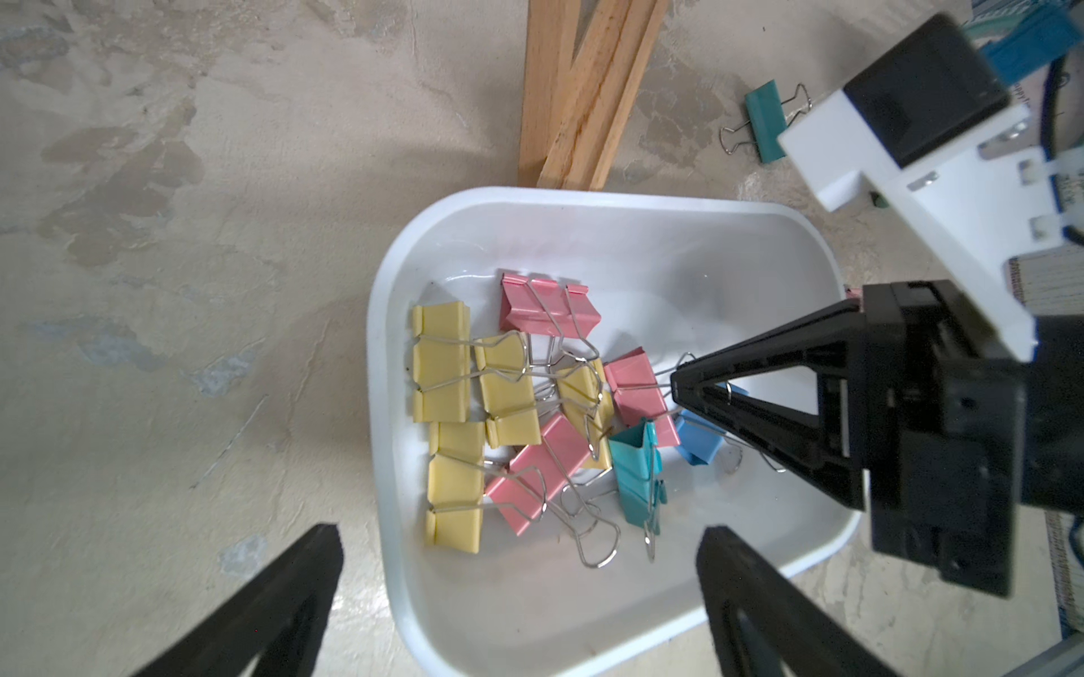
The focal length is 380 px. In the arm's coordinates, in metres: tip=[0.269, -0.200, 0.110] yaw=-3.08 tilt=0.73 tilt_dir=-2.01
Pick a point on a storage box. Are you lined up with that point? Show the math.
Storage box: at (586, 223)
Going straight down, the gripper lands at: (454, 479)
Error right in the image ≈ 0.049 m
Error up in the image ≈ 0.104 m
Image right, in the arm's axes = (cos(yaw), sin(yaw)) = (cos(-3.08), sin(-3.08)) = (-0.998, -0.062)
Image up, in the arm's axes = (-sin(yaw), cos(yaw)) = (0.062, -0.998)
Move = error right * image right + error up * image up = 0.049 * (-0.998, -0.062) + 0.104 * (0.062, -0.998) = (-0.042, -0.107) m
New position = tip + move = (0.269, -0.200) + (-0.042, -0.107) = (0.227, -0.307) m
Distance to move = sqrt((-0.042)^2 + (-0.107)^2) = 0.115 m
Lined up (within 0.02 m)? 0.115 >= 0.02, so no
